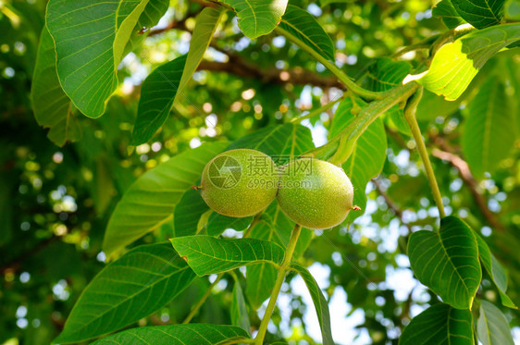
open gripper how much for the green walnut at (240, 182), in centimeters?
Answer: 4.0 cm
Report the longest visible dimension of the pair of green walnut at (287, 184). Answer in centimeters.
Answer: 7.8 cm
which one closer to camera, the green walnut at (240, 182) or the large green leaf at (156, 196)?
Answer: The green walnut
